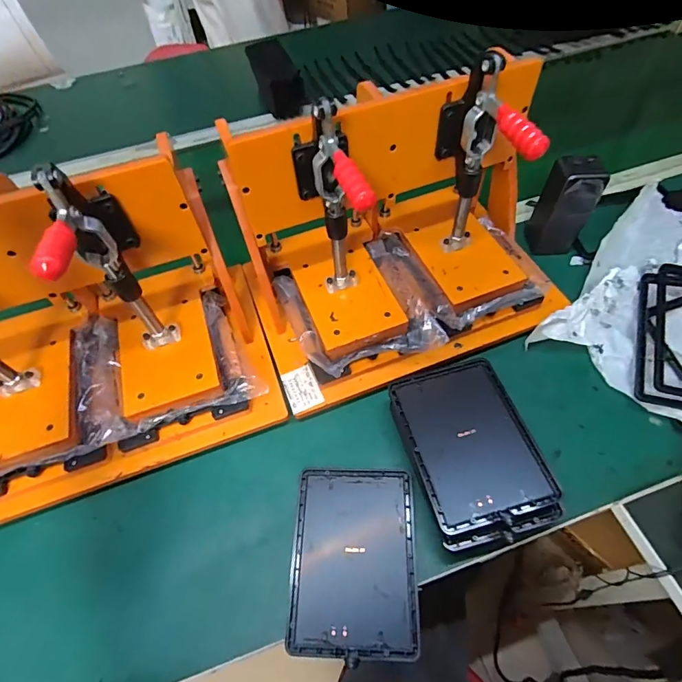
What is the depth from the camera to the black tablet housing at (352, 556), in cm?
41.0
